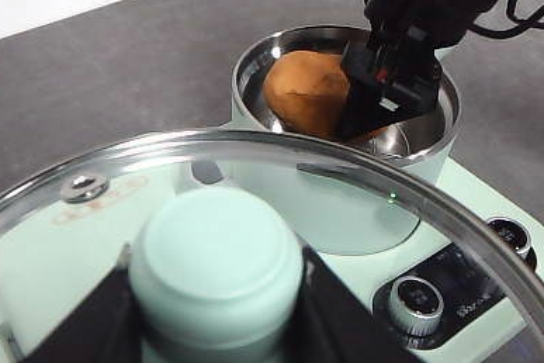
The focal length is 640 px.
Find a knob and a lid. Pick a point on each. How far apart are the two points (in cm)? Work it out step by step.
Knob: pixel (413, 301), depth ≈ 39.5 cm
Lid: pixel (474, 313), depth ≈ 40.4 cm
Difference across the image ≈ 4.2 cm
Depth difference = 40.4 - 39.5 = 0.9 cm
Total distance = √(difference across the image² + depth difference²) = √(4.2² + 0.9²) = 4.3 cm
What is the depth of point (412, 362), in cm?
8.2
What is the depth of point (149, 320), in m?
0.100
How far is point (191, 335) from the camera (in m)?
0.101
